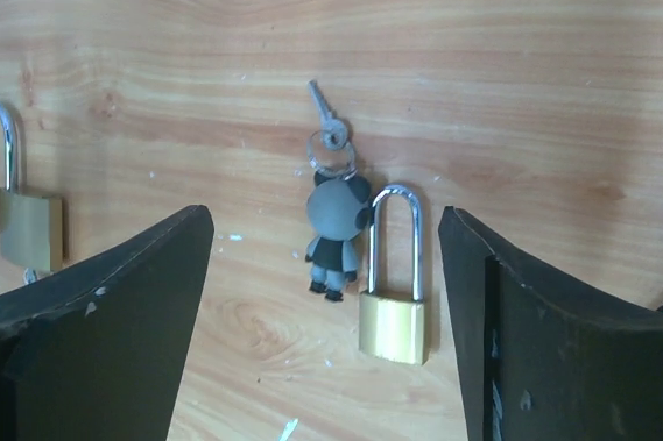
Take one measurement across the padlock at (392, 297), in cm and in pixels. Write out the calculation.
Actual span ~ 7.3 cm
Opposite edges: (392, 184), (392, 361)
Span in pixels = 361 - 184 = 177 px
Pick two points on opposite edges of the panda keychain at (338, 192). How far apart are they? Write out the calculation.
Actual span ~ 8.0 cm
Opposite edges: (337, 302), (340, 120)
Span in pixels = sqrt((340 - 337)**2 + (302 - 120)**2) = 182 px
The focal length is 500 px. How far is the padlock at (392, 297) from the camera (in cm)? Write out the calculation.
Distance = focal length * actual span / span in pixels = 500 * 7.3 / 177 = 20.6 cm
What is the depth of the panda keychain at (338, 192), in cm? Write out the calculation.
Distance = focal length * actual span / span in pixels = 500 * 8.0 / 182 = 22.0 cm
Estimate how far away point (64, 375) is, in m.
0.074
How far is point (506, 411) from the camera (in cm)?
8.7
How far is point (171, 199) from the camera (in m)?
0.285
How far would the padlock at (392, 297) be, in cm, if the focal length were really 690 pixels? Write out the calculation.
Distance = focal length * actual span / span in pixels = 690 * 7.3 / 177 = 28.5 cm
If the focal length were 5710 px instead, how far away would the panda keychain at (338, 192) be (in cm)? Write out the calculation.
Distance = focal length * actual span / span in pixels = 5710 * 8.0 / 182 = 251.0 cm
